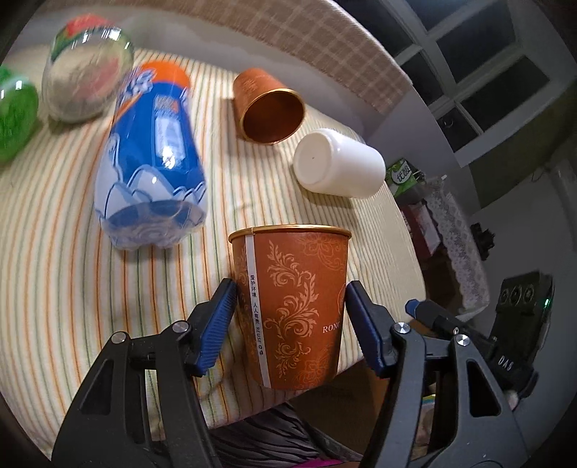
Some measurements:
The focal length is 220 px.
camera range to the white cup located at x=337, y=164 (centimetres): 19.8
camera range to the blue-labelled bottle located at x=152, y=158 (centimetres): 7.8
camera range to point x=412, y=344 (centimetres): 6.3
